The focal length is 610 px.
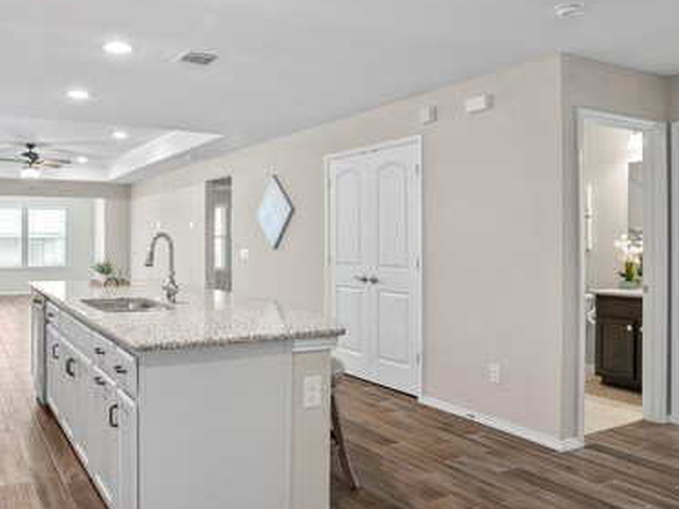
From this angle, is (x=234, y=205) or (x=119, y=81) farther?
(x=234, y=205)

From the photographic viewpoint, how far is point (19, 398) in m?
4.45

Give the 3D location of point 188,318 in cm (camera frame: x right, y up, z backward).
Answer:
(-69, -29, -270)

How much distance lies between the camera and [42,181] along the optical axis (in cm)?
1107

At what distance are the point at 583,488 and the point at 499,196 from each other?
1.80 metres

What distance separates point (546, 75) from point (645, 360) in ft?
6.94

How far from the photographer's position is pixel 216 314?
285cm

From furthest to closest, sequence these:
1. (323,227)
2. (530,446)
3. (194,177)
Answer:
(194,177)
(323,227)
(530,446)

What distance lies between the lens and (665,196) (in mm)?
4360

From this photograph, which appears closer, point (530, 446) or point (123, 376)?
point (123, 376)

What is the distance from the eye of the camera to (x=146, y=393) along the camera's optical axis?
2.08 metres

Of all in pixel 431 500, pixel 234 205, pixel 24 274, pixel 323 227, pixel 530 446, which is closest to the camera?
pixel 431 500

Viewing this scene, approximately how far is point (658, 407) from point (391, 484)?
2.33 meters

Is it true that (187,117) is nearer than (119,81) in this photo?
No

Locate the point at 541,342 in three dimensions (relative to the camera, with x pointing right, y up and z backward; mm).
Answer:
(1203, -531, -3884)

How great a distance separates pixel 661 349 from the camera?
4.43 m

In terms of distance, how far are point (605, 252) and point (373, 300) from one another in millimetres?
2430

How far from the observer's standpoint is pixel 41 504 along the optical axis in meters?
2.69

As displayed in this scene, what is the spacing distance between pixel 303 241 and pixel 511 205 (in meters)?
2.56

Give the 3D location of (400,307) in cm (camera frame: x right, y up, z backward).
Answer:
(46, -42, -493)

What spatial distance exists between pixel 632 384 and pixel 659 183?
1.81m

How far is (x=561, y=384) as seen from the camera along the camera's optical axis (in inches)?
149

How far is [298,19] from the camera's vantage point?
10.1ft
